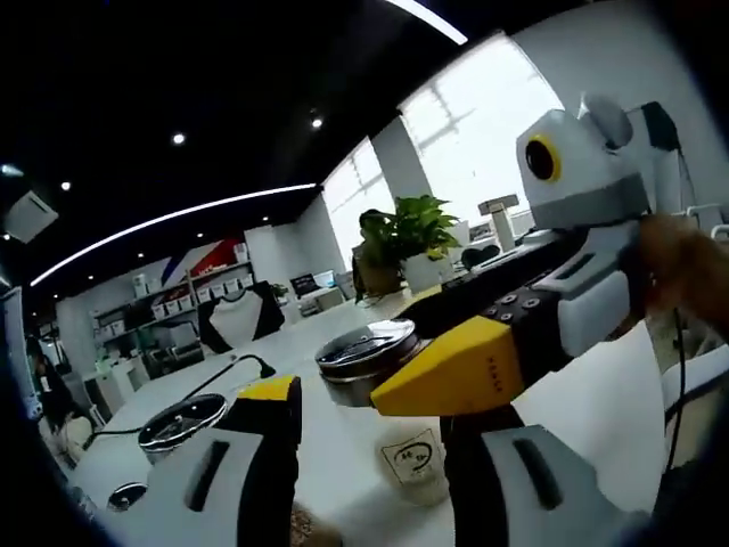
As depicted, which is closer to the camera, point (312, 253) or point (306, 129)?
point (306, 129)

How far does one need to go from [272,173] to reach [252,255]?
199.7 cm

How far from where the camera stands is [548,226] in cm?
12.0

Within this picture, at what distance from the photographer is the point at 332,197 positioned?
4.232 m

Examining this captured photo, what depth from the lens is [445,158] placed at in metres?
2.353

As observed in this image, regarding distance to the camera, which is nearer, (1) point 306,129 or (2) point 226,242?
(1) point 306,129

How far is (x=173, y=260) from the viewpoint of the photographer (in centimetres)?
377.9

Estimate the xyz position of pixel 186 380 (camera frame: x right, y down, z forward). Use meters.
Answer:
(-0.620, 0.358, 0.554)

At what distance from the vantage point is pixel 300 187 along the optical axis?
384.4 centimetres

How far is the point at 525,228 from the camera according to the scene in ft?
6.147

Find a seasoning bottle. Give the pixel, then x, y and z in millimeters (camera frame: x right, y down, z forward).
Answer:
(411, 462), at (20, 96, 93)

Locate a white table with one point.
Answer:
(605, 399)

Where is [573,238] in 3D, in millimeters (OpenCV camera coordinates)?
(112, -19, 98)

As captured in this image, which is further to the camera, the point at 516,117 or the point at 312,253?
the point at 312,253

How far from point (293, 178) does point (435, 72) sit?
3.025 m

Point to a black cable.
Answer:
(267,369)

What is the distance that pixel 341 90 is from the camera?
218.7 centimetres

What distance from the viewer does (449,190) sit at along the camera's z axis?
8.093ft

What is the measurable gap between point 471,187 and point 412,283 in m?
1.851

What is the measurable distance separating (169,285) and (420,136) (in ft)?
17.174

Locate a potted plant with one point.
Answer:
(412, 241)
